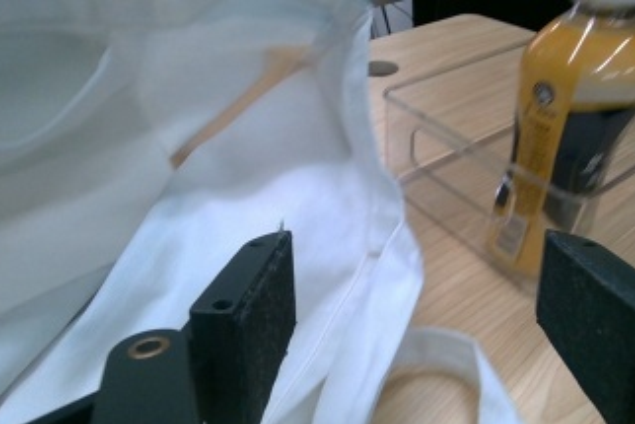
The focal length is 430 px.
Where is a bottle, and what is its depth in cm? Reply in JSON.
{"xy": [592, 54], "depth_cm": 17.7}
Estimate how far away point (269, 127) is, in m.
0.276
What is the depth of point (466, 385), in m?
0.217
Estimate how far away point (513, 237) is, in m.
0.251
